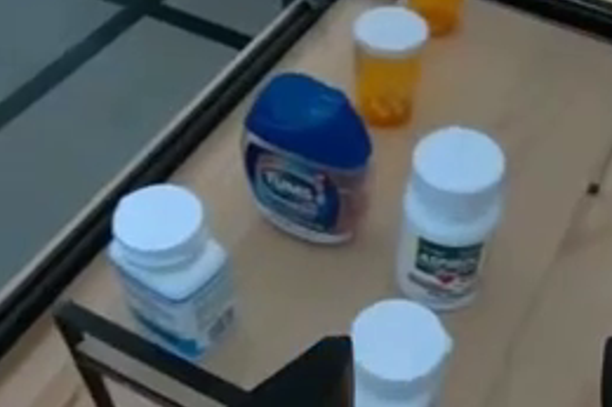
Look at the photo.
How far should the jaws open to grab the white bottle at (168,257)? Measure in millimeters. Reply in plain English. Answer: Maybe 51 millimeters.
I'd like the real length of the white bottle at (168,257), please. Measure in millimeters. Reply in plain English. Answer: I'd put the white bottle at (168,257) at 85 millimeters.
How far from the camera would you say the white bottle at (168,257) is? Measure in millimeters. Reply in plain English. Answer: 330 millimeters from the camera.
